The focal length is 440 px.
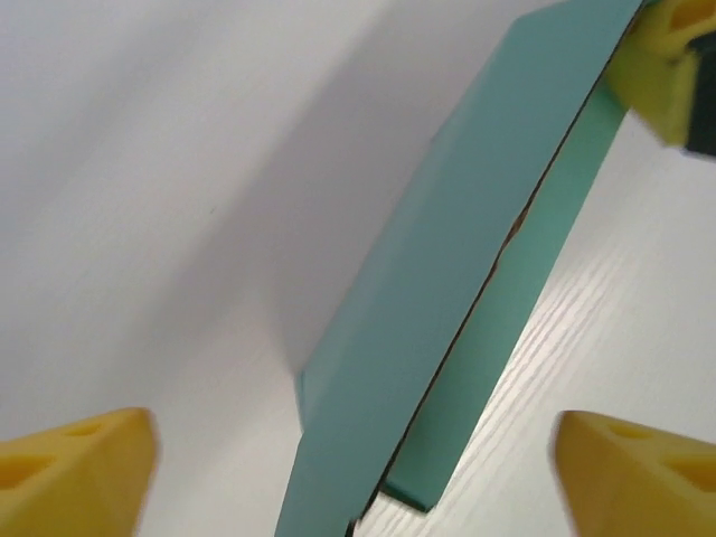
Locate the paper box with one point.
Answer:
(448, 281)

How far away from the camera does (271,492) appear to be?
0.215m

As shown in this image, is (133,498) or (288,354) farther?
(288,354)

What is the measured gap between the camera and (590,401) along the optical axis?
0.789 feet

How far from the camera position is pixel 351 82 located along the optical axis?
0.792 ft

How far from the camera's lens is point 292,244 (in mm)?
228

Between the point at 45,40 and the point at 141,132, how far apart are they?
6.8 centimetres

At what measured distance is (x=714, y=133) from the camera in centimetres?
11.7

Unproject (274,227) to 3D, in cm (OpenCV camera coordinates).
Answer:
(-4.1, -2.1, 22.8)

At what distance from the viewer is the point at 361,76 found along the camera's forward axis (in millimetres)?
242

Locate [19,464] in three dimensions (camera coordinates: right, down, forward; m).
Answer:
(-0.055, 0.032, 0.071)

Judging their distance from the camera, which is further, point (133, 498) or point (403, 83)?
point (403, 83)

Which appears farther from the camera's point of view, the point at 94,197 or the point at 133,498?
the point at 94,197

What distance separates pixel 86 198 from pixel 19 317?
0.213 feet

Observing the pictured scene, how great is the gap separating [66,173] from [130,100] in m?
0.049

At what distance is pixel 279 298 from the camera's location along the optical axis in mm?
225

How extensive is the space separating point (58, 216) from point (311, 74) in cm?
14.9

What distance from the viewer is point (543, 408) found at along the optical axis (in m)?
0.237
